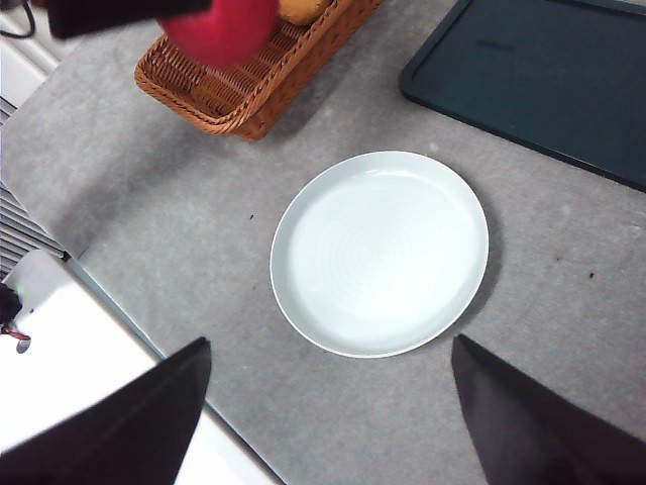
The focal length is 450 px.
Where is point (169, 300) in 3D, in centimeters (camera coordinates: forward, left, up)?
(45.1, 16.0, -5.9)

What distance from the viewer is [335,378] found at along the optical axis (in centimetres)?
36.2

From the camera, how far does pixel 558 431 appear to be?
0.249ft

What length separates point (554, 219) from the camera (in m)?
0.354

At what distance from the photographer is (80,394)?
0.437 meters

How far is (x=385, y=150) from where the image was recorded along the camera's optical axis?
17.19 inches

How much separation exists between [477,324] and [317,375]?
0.132 meters

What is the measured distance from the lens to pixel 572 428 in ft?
0.252

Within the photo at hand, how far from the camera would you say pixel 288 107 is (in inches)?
19.84

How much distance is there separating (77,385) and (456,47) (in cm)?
49.6

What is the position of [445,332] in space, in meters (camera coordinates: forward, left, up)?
(0.347, -0.087, -0.070)

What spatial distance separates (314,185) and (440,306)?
0.162 metres

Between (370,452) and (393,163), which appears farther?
(393,163)

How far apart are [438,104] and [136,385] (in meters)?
0.393

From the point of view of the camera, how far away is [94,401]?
429 millimetres

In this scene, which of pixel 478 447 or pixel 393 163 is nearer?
pixel 478 447

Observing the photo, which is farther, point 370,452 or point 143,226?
point 143,226
